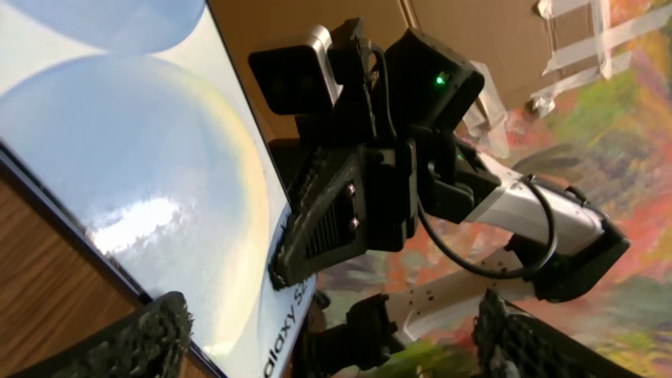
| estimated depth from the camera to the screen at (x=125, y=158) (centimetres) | 8.0 |
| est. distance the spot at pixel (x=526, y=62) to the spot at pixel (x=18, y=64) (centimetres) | 102.3 |
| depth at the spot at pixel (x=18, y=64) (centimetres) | 6.2 |
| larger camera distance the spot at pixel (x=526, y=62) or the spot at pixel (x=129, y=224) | spot at pixel (x=526, y=62) |
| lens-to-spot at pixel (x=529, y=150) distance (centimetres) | 100.7 |
